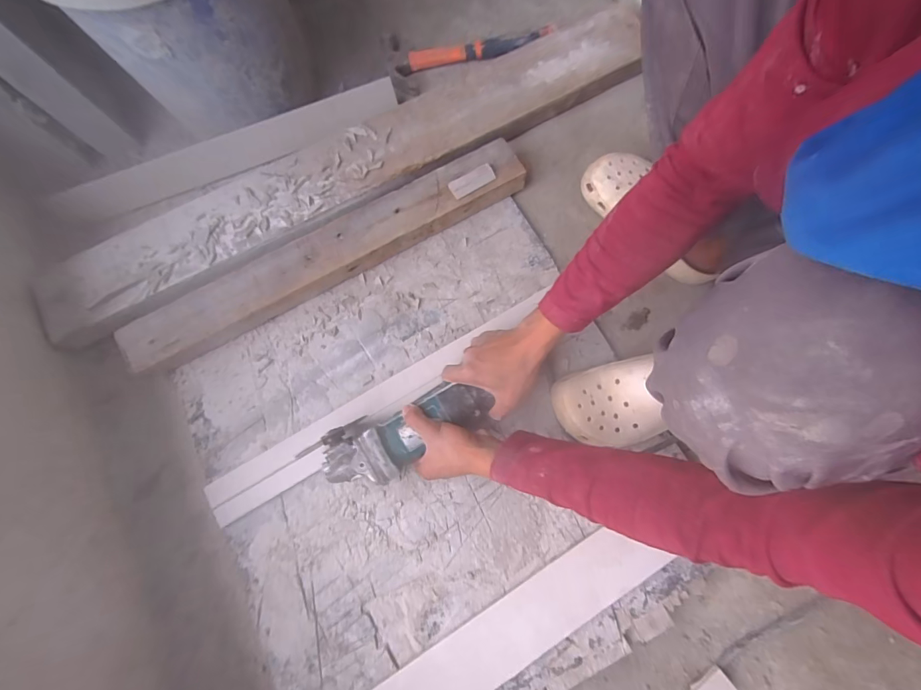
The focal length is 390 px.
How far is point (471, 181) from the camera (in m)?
0.61
